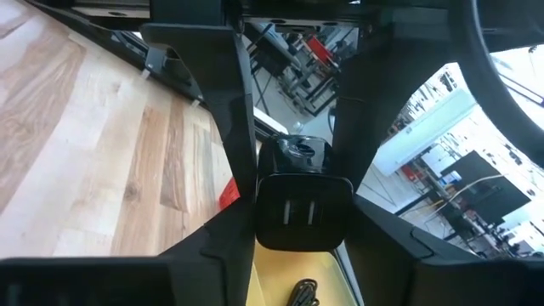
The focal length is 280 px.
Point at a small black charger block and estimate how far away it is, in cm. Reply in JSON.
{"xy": [304, 196], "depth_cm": 9.2}
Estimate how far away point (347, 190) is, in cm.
9.2
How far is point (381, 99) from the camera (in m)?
0.094
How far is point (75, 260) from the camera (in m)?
0.035
